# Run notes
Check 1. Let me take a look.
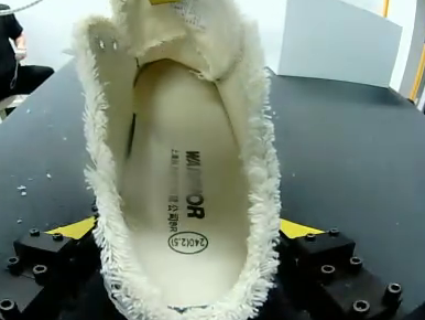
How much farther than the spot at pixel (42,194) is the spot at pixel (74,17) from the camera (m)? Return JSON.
{"estimate_m": 1.026}
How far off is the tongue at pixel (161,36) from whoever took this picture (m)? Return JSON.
{"estimate_m": 0.137}
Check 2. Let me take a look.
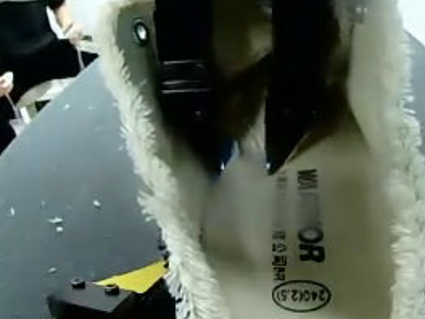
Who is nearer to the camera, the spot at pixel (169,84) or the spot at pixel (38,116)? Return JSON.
{"estimate": "spot at pixel (169,84)"}
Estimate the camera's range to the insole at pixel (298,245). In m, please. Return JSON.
{"estimate_m": 0.113}
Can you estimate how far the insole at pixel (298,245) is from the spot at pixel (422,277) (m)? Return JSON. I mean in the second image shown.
{"estimate_m": 0.051}
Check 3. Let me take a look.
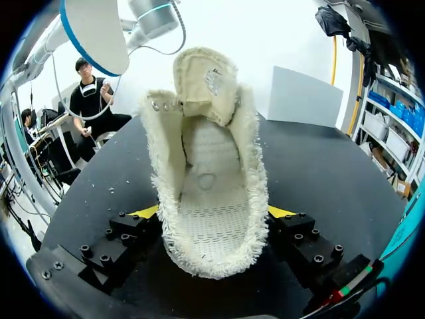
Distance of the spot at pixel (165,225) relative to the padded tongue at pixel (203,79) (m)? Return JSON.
{"estimate_m": 0.144}
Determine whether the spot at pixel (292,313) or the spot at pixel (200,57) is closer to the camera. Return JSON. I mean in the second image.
{"estimate": "spot at pixel (292,313)"}
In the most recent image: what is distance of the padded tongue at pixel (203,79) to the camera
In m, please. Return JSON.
{"estimate_m": 0.139}
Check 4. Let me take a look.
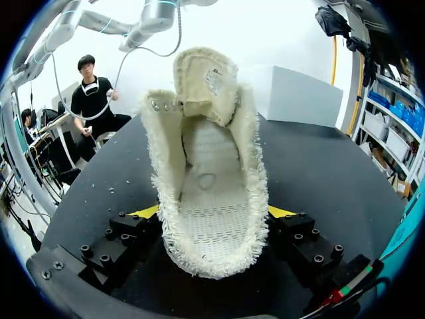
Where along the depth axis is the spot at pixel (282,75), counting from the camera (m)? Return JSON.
{"estimate_m": 0.261}
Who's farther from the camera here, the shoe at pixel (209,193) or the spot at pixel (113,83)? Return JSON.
{"estimate": "spot at pixel (113,83)"}
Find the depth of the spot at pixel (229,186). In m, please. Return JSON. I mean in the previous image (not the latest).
{"estimate_m": 0.134}
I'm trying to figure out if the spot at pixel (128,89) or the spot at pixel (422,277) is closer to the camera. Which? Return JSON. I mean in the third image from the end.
{"estimate": "spot at pixel (422,277)"}
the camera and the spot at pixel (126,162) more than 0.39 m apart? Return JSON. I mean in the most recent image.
{"estimate": false}
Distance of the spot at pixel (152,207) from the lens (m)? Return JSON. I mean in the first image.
{"estimate_m": 0.108}
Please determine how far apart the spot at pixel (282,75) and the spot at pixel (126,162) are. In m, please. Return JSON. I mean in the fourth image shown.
{"estimate_m": 0.368}
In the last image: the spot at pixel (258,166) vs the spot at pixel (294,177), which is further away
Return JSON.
{"estimate": "spot at pixel (294,177)"}
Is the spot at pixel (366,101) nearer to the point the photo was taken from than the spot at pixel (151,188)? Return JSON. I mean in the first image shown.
{"estimate": false}
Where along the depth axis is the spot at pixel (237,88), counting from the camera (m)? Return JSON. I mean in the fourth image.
{"estimate_m": 0.107}
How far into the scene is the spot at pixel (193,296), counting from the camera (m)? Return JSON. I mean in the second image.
{"estimate_m": 0.077}
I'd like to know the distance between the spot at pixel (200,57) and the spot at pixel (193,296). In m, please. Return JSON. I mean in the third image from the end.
{"estimate_m": 0.081}
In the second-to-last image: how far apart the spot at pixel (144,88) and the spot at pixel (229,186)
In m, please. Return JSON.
{"estimate_m": 1.687}
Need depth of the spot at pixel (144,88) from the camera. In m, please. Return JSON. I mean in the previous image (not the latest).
{"estimate_m": 1.349}
